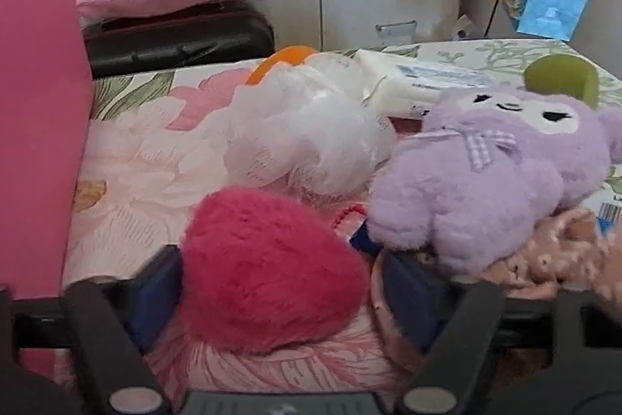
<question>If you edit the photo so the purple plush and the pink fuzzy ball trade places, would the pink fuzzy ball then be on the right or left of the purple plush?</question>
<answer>Right.</answer>
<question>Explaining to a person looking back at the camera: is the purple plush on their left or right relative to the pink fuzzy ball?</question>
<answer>Left.</answer>
